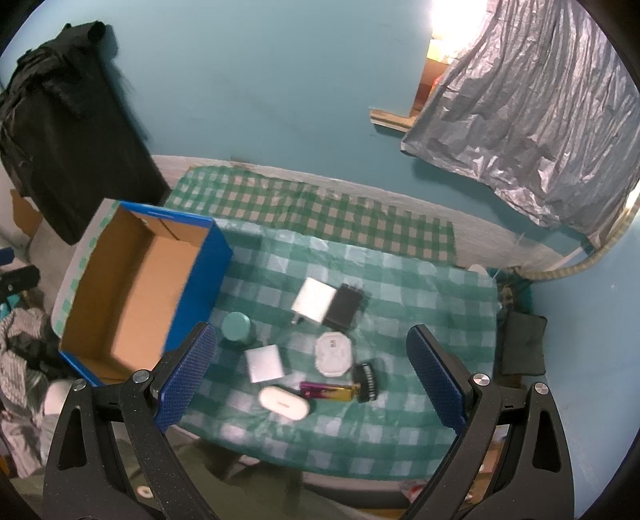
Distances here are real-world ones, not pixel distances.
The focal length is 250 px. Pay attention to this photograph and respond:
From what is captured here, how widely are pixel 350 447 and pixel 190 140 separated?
1.112m

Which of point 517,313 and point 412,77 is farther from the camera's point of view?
point 517,313

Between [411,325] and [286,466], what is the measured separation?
30.8 cm

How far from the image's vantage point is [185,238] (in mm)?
420

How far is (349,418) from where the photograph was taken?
1.037 feet

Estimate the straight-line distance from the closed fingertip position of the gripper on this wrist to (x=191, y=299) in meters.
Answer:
0.251

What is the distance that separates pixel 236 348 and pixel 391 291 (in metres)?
0.275

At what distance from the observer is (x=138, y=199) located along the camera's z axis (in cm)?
100.0

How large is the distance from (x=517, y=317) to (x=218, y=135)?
4.993 feet

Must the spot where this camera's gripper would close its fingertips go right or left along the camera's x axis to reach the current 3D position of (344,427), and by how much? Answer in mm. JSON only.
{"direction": "right", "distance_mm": 52}

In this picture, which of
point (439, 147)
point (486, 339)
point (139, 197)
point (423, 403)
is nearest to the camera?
point (423, 403)

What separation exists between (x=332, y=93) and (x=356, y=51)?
150 millimetres

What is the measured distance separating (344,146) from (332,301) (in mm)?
567

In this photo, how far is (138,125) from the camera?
2.614 feet

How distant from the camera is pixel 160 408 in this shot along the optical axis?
0.190 ft

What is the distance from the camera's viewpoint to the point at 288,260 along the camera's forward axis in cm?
42.9

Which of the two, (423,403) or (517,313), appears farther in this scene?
(517,313)

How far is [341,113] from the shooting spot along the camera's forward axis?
0.619 m

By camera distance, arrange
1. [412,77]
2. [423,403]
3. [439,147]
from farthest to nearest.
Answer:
[439,147] → [412,77] → [423,403]

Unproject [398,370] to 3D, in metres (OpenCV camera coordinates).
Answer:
(0.140, 0.177, 0.346)

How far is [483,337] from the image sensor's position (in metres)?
0.357

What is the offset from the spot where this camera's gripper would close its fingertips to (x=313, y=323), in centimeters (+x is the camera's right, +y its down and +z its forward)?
(0.4, 6.7, 25.3)

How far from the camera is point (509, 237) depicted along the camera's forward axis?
0.812 m

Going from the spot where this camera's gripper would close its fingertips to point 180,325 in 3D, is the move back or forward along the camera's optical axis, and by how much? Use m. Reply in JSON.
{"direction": "forward", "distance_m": 0.165}

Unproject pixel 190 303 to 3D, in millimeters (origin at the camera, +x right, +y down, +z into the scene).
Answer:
(-167, 62, 313)

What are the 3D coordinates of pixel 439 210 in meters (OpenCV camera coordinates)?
(0.491, -0.184, 0.830)

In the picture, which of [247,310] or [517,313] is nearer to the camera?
[247,310]
